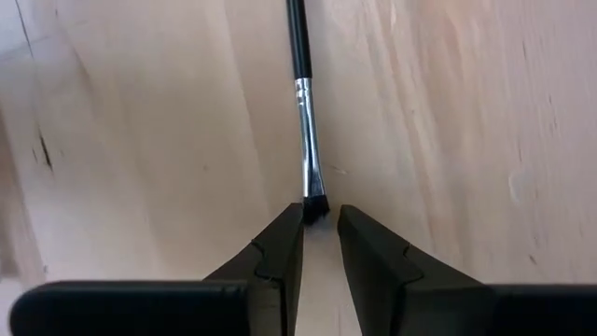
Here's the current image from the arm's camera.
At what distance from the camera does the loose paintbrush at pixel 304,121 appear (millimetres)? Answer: 94
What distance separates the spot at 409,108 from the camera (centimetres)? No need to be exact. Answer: 10
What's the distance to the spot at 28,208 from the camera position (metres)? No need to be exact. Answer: 0.10
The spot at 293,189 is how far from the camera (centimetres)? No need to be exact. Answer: 10
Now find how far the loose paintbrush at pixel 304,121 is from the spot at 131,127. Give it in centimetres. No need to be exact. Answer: 5
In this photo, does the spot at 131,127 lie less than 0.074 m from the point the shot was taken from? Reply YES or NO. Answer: NO
